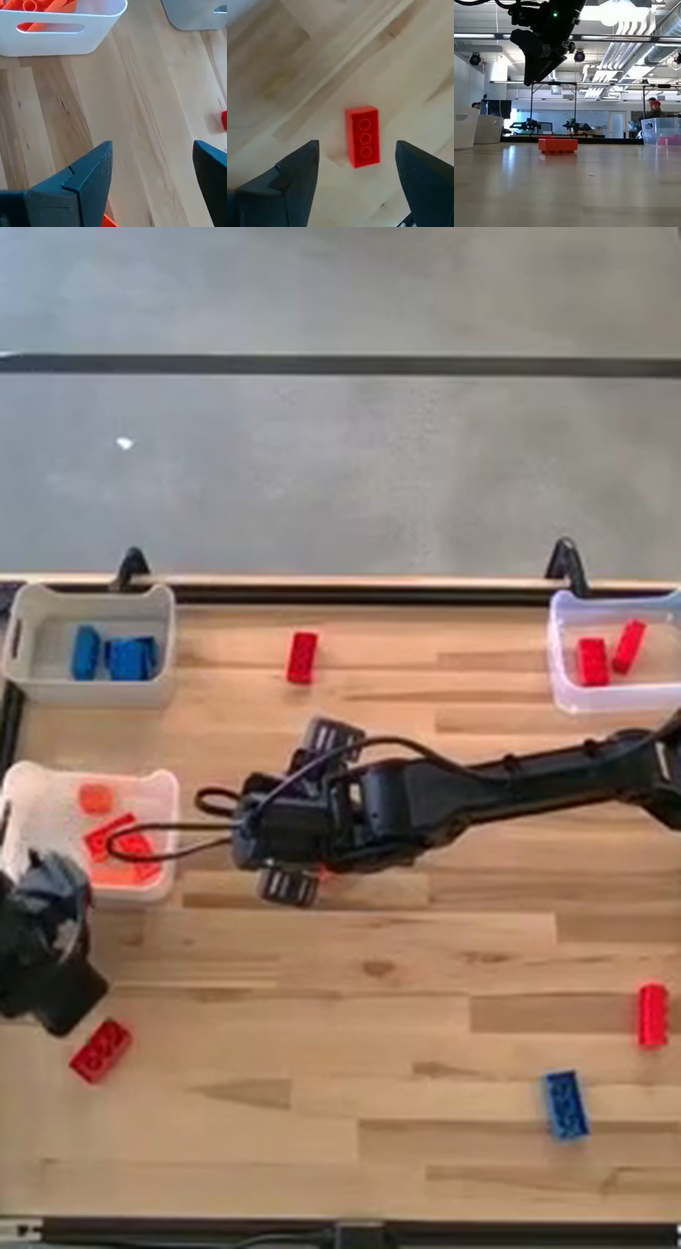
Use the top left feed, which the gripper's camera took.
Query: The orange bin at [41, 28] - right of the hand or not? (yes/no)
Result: No
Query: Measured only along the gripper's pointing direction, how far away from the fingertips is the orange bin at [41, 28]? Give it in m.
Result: 0.103
